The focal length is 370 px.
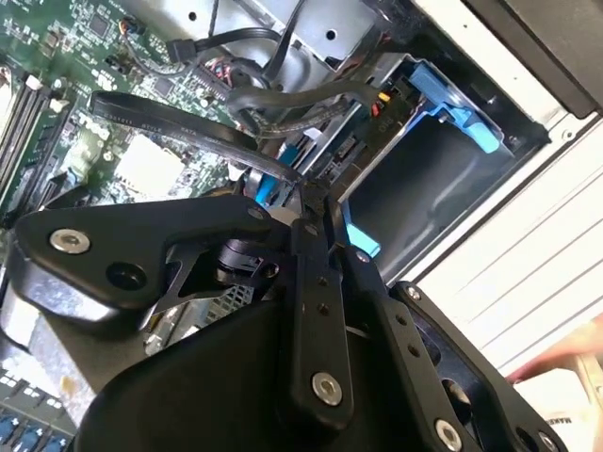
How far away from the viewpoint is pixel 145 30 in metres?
0.271

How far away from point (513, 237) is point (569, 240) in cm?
5.2

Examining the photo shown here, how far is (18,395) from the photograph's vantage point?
0.996 ft

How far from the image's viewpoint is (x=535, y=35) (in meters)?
0.130

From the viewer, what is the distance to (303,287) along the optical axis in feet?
0.283

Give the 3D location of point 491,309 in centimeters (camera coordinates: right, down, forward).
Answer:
(20.0, 8.8, 38.8)

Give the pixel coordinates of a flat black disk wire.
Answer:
(179, 121)

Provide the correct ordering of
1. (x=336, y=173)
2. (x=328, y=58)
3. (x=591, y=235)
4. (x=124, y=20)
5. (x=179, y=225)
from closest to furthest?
(x=179, y=225) < (x=336, y=173) < (x=328, y=58) < (x=124, y=20) < (x=591, y=235)

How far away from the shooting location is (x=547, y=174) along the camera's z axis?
0.324m

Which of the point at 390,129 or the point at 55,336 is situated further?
the point at 390,129

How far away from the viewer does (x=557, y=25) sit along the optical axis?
5.07 inches

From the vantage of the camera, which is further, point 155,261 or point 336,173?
point 336,173

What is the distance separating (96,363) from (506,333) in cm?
43.8

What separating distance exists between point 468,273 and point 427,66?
27.3cm

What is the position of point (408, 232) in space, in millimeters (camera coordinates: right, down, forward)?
(61, 4, 209)

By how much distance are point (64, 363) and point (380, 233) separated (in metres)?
0.192

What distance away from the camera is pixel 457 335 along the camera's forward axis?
103mm

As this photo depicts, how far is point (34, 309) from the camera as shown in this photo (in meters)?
0.065
